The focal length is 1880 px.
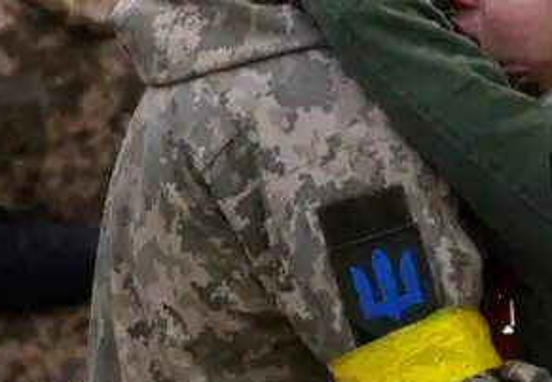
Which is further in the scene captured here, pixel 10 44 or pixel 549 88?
pixel 10 44

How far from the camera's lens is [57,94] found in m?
3.25

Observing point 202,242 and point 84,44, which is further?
point 84,44

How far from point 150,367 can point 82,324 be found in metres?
1.49

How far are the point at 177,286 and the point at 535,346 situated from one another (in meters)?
0.34

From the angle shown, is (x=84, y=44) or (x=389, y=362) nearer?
(x=389, y=362)

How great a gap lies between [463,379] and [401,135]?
223 mm

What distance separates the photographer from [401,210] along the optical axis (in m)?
1.66

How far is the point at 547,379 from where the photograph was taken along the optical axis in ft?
5.50

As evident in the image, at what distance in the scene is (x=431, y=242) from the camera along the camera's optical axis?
5.47 feet

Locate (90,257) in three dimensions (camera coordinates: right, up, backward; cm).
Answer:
(-32, -11, -322)

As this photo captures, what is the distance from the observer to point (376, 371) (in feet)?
5.46

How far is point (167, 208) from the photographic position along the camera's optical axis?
178 cm

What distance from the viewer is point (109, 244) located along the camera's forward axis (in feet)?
6.24

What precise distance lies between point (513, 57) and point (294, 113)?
0.25 metres

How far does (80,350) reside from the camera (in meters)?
3.30

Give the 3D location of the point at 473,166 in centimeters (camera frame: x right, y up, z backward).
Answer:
(17, 2, -166)

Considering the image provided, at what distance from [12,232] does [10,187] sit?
0.09 meters

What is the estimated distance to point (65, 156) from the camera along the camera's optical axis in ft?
10.8

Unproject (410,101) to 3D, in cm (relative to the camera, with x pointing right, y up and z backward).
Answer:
(12, 8, -166)
